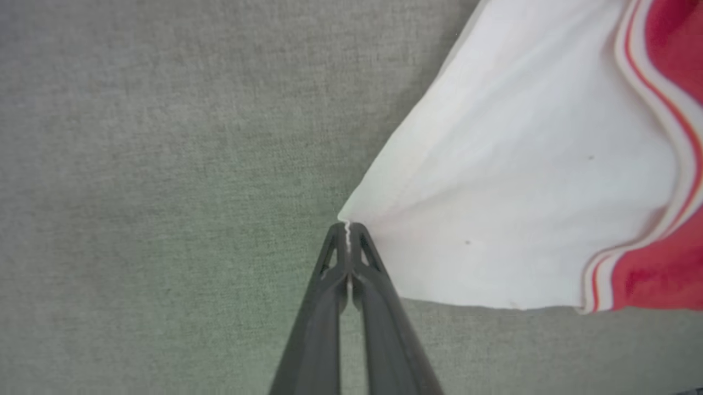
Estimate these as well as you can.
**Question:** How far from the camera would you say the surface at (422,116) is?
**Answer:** 4.6 in

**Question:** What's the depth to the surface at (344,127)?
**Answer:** 4.5 in

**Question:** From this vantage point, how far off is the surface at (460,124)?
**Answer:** 4.6 in

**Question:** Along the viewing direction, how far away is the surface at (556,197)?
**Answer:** 5.0 in

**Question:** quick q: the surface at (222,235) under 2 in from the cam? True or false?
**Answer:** false

